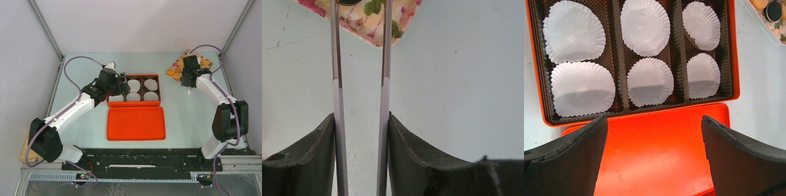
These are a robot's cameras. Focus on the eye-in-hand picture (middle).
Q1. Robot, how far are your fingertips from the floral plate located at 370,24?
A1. 14.3 cm

